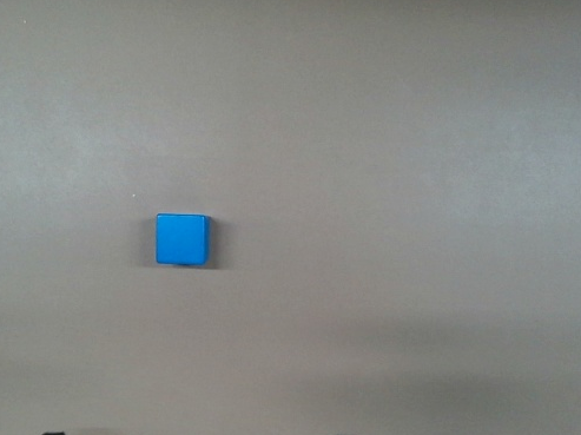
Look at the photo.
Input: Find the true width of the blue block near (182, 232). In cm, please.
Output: About 5.1 cm.
